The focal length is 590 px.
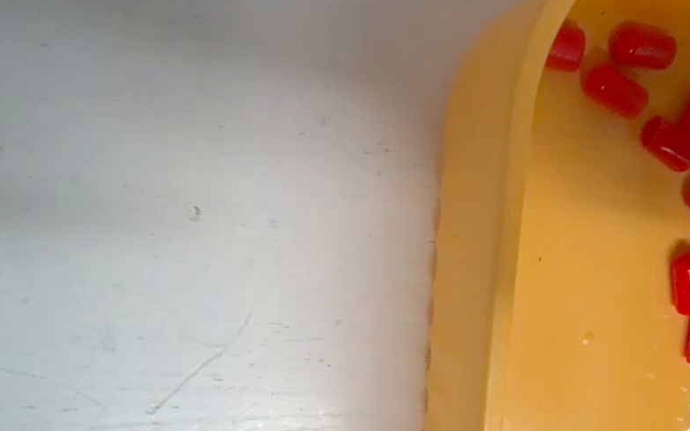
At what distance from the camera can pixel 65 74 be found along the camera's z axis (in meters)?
0.170

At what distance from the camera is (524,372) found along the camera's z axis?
0.217 meters

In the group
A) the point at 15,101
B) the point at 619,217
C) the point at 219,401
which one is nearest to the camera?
the point at 15,101

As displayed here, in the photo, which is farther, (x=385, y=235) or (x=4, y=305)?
(x=385, y=235)

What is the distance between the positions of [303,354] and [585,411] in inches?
4.79

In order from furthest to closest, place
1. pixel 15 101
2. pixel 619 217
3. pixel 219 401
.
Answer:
pixel 619 217 → pixel 219 401 → pixel 15 101

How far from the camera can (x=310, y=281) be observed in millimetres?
193

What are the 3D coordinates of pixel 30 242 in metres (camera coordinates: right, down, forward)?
(-0.080, 0.008, 0.172)

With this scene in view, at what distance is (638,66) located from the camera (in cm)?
21.0

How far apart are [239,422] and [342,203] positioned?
0.074 meters

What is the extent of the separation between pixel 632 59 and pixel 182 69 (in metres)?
0.149

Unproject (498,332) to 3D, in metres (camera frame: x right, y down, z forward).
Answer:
(0.039, 0.028, 0.144)

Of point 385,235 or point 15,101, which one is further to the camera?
point 385,235

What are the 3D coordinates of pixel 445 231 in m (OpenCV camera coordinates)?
(0.033, 0.005, 0.191)

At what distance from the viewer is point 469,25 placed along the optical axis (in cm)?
19.7

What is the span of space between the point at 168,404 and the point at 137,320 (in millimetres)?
26

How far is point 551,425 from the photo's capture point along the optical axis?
223 mm

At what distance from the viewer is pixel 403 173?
0.197 metres

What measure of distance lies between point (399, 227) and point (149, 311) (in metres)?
0.079

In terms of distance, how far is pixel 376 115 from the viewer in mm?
192

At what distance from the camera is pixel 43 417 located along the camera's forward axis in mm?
177

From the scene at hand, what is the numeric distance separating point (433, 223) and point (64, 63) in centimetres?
11.0

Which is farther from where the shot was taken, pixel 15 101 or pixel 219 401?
pixel 219 401
